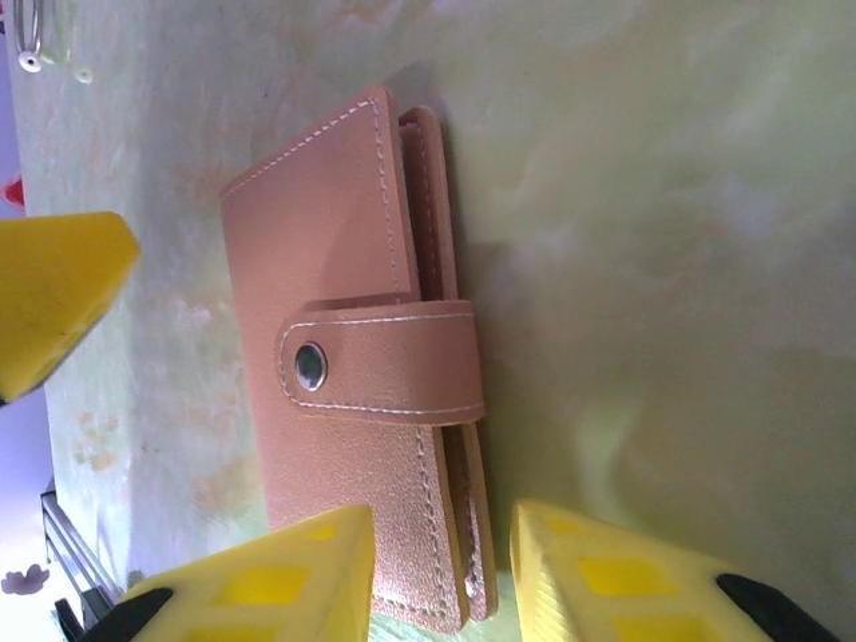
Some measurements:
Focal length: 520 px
the card holder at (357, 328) offset left or right of the gripper ... left: 1.6 cm
the card holder offset from the fingertips along pointing direction ... 2.3 cm
